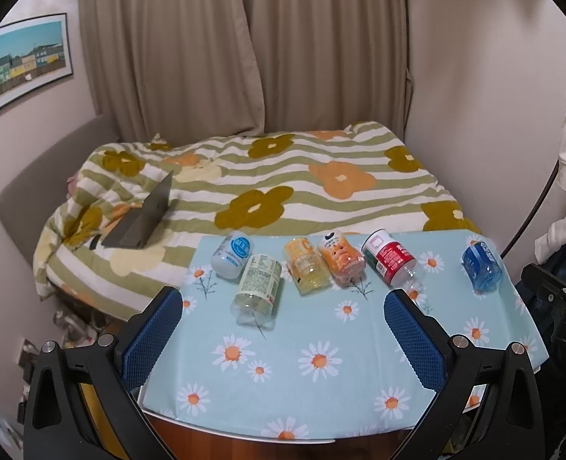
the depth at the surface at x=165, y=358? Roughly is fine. Roughly 31 cm.
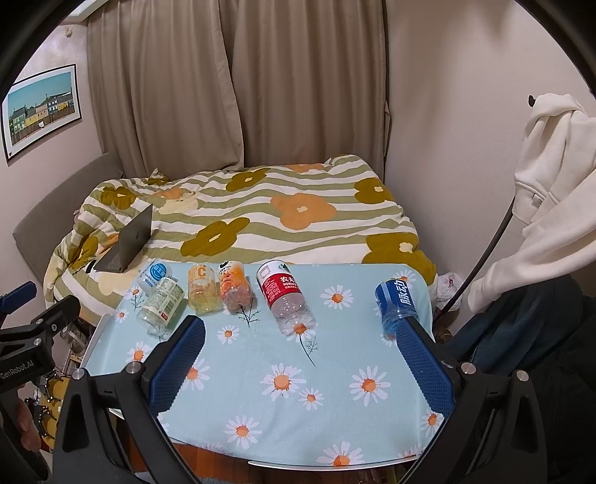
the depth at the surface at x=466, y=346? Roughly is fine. Roughly 27 cm.
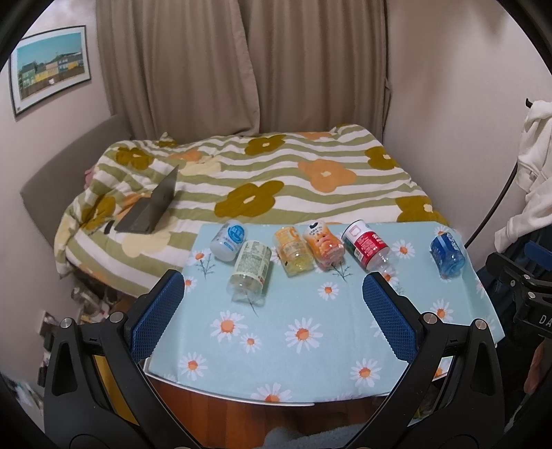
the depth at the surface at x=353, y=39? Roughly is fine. Roughly 106 cm.
